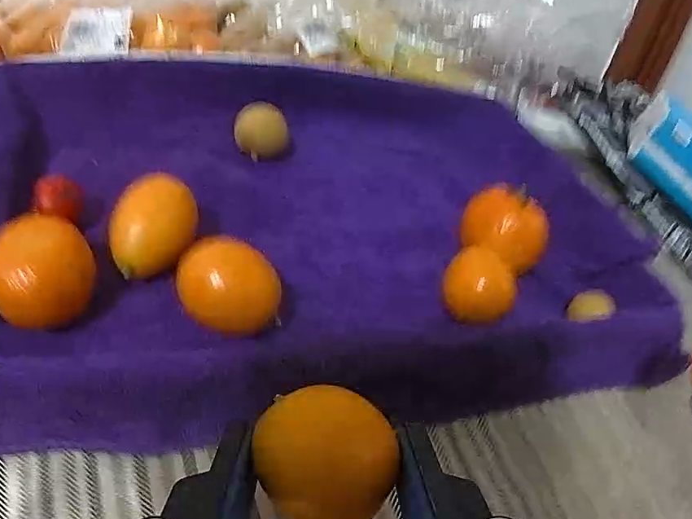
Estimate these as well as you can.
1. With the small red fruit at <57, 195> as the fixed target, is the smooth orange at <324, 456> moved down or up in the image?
up
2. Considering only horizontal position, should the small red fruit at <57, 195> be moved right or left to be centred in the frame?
right
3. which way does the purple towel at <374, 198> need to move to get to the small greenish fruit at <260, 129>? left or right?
left
